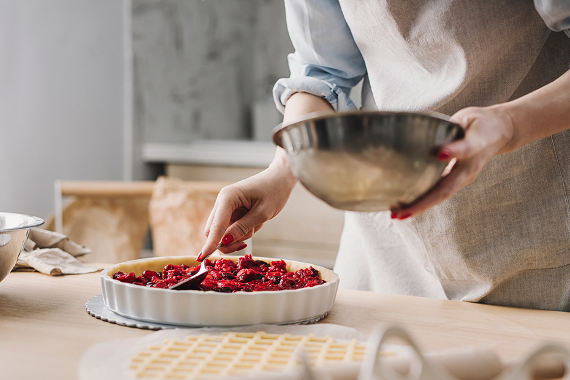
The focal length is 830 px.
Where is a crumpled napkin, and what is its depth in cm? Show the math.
Pixel: (53, 254)
Edges: (22, 249), (100, 269)
Apparent span = sqrt((100 - 22)^2 + (269 - 249)^2) = 81 px
True span: about 12.3 cm
Depth = focal length * true span / apparent span = 830 * 12.3 / 81 = 126.0 cm
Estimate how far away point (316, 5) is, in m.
1.27
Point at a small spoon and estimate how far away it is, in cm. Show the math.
Pixel: (197, 276)
Edges: (178, 289), (223, 246)
Apparent span = sqrt((223 - 178)^2 + (289 - 246)^2) = 62 px
True span: about 7.6 cm
Depth = focal length * true span / apparent span = 830 * 7.6 / 62 = 101.7 cm
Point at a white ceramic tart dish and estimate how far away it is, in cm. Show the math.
Pixel: (214, 301)
Edges: (102, 293), (334, 301)
Apparent span = sqrt((334 - 102)^2 + (301 - 293)^2) = 232 px
True span: about 26.4 cm
Depth = focal length * true span / apparent span = 830 * 26.4 / 232 = 94.4 cm
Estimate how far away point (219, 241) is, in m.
1.11
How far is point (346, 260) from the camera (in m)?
1.42
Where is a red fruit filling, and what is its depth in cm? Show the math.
Pixel: (230, 275)
Edges: (113, 277), (324, 281)
Apparent span = sqrt((324 - 113)^2 + (281 - 277)^2) = 211 px
True span: about 26.5 cm
Depth = focal length * true span / apparent span = 830 * 26.5 / 211 = 104.2 cm
